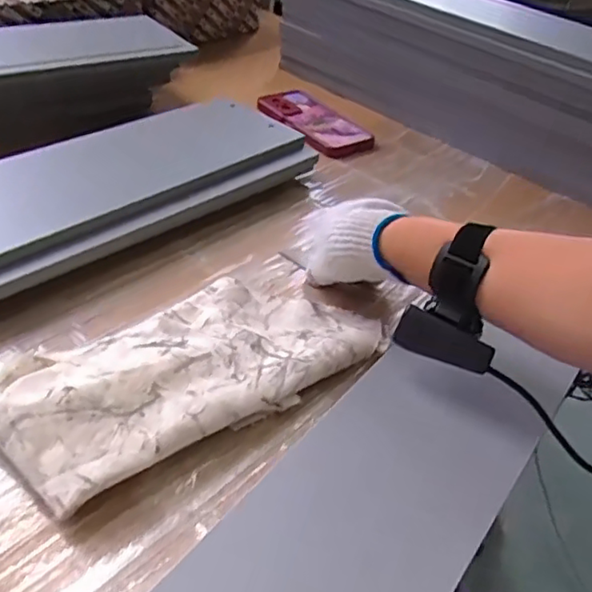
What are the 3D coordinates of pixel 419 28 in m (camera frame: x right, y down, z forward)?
(0.165, -0.357, 0.810)

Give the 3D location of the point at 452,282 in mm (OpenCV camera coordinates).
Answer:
(108, -9, 416)

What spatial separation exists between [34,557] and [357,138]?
0.636 m

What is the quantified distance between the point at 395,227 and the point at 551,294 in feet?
0.417

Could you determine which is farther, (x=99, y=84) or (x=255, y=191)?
(x=99, y=84)

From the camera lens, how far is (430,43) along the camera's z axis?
810mm

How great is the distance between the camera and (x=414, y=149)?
0.829 metres

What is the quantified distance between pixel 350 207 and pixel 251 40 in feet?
2.523

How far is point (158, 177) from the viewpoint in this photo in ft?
2.303

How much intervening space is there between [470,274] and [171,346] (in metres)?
0.215

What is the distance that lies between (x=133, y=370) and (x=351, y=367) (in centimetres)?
16.9

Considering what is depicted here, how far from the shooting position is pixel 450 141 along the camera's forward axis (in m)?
0.845

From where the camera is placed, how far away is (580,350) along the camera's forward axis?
14.22 inches

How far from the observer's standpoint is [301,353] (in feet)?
1.523

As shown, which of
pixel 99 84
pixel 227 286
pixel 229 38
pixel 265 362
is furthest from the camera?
pixel 229 38

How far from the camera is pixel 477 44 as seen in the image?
75.5 cm

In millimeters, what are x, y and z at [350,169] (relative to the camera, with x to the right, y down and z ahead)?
(68, -159, 760)

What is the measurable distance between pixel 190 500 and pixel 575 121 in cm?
62.3

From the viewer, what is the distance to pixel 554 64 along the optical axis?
2.334ft

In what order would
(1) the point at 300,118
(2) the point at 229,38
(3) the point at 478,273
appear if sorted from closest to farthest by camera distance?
(3) the point at 478,273
(1) the point at 300,118
(2) the point at 229,38

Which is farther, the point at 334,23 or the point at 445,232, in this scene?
the point at 334,23

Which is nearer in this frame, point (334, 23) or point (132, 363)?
point (132, 363)

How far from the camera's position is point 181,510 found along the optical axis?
37.4 centimetres
